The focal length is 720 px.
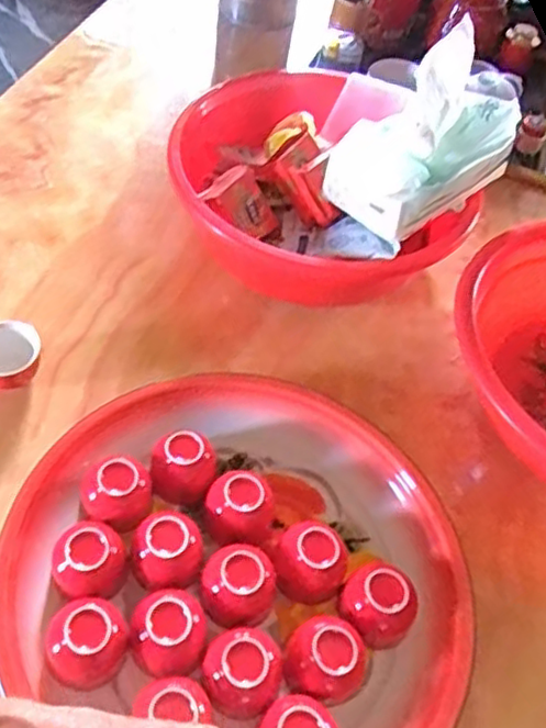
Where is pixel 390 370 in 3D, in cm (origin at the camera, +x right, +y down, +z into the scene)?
(11.2, 0.6, 70.7)

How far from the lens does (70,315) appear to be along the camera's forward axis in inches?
26.96

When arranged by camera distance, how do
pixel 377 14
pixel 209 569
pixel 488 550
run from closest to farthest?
pixel 209 569
pixel 488 550
pixel 377 14

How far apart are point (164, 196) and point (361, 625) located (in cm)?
49.6

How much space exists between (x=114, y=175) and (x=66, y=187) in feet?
0.200

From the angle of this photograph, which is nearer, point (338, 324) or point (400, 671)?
point (400, 671)

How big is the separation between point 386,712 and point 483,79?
2.400 ft

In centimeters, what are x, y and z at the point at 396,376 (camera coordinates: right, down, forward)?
(11.7, 1.1, 70.4)

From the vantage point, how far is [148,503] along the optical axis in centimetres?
57.1

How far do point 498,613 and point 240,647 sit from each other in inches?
8.23

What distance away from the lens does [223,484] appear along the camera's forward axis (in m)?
0.572

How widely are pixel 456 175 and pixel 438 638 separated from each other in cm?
37.7

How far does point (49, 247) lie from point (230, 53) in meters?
0.534

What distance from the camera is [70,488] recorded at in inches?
22.48

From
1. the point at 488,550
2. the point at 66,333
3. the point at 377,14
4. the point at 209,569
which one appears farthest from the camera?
the point at 377,14

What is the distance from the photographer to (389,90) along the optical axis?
0.770 m

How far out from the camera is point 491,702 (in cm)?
54.2

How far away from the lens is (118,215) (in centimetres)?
78.0

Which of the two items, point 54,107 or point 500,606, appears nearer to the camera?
point 500,606

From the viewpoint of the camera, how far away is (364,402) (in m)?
0.686

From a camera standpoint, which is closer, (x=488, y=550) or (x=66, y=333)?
(x=488, y=550)

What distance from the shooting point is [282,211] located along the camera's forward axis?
0.737m

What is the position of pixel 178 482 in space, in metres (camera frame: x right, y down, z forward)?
(-0.074, 0.092, 0.566)
